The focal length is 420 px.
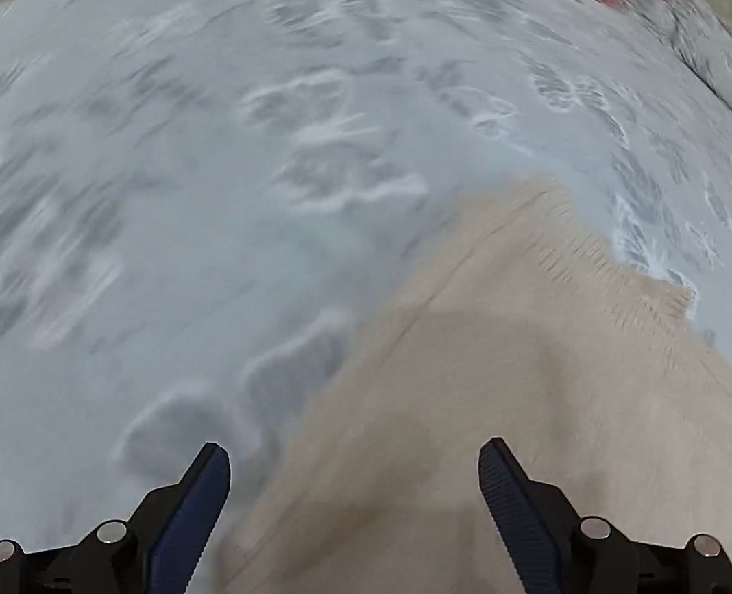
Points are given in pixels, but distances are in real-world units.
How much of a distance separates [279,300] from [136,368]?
0.066m

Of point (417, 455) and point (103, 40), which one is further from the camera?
point (103, 40)

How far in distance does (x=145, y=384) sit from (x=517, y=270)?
178mm

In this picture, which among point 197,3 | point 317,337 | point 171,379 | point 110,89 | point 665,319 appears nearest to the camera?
point 171,379

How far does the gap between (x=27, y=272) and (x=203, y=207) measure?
0.298 feet

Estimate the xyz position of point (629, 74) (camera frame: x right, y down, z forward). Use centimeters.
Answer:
(42.1, -36.6, 50.7)

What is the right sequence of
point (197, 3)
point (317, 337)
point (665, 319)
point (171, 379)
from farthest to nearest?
point (197, 3)
point (665, 319)
point (317, 337)
point (171, 379)

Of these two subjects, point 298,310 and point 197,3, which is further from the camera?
point 197,3

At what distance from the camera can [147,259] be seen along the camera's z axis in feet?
0.541

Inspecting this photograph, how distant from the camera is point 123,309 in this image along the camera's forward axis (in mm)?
153

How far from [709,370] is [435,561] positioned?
0.252 m

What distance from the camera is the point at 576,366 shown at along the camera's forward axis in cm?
18.9

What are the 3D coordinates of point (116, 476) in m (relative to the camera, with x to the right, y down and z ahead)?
(-0.092, 0.065, 0.125)

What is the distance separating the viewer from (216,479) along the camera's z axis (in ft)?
0.324

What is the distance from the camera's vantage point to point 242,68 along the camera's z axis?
0.236 m

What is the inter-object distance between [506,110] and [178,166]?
0.243 metres

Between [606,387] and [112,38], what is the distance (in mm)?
395

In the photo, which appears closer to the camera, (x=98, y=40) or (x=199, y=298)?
(x=199, y=298)

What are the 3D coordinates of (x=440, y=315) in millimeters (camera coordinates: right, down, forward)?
(32, 8, 179)

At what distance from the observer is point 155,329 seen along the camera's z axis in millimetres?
153

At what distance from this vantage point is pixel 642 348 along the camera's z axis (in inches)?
8.35

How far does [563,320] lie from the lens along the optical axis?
0.198 meters

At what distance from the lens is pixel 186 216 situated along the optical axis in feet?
0.587
